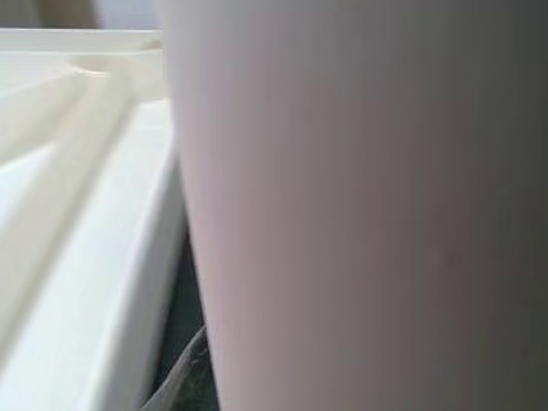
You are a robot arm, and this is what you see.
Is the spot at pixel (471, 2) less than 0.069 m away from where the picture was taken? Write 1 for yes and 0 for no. 1
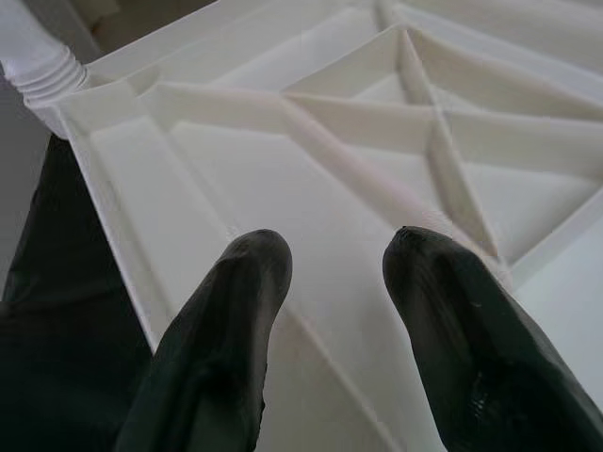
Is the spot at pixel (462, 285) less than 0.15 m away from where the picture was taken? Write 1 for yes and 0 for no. 1
